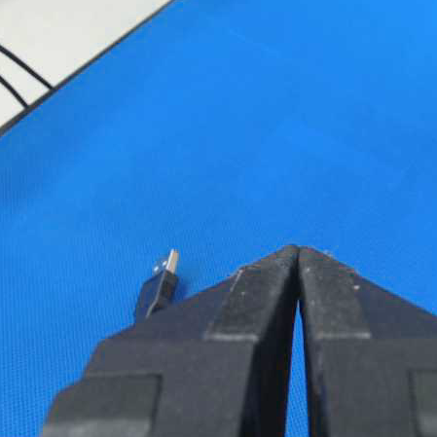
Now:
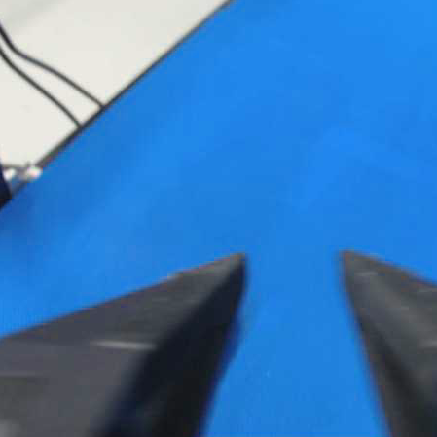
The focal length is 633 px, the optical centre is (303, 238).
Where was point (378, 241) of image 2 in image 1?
[329, 236]
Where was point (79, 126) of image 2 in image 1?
[29, 110]
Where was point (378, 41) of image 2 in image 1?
[337, 40]
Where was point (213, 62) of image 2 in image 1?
[171, 53]
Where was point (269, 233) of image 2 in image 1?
[220, 224]
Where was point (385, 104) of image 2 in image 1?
[342, 102]
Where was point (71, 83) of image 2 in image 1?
[22, 66]
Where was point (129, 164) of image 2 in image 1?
[80, 151]
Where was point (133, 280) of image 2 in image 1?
[79, 268]
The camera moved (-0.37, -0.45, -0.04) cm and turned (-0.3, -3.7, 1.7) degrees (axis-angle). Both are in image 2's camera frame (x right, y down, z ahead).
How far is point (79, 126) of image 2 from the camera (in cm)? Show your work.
Same point in image 1: (29, 110)
Lens distortion: small
Without the rotation = (29, 110) rotated by (0.3, 3.7, -1.7) degrees = (72, 117)
Shift in y = 117 − 126 = -9 px, too small to triangulate
Depth by eye ≈ 34.0 cm
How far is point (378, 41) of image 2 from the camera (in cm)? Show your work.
Same point in image 1: (337, 40)
Lens distortion: small
Without the rotation = (337, 40) rotated by (0.3, 3.7, -1.7) degrees = (372, 34)
Shift in y = 34 − 41 = -7 px, too small to triangulate
Depth by eye ≈ 41.6 cm
